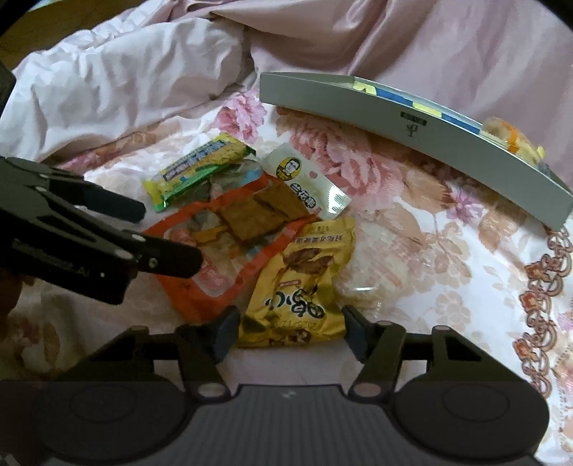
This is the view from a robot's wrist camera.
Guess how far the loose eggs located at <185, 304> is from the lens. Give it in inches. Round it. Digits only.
Loose eggs not found
Where in the image can you see a yellow snack packet?
<298, 286>
Compute the depth of the surface at <354, 143> in camera coordinates. Give it in inches. Round it. Digits only.
10
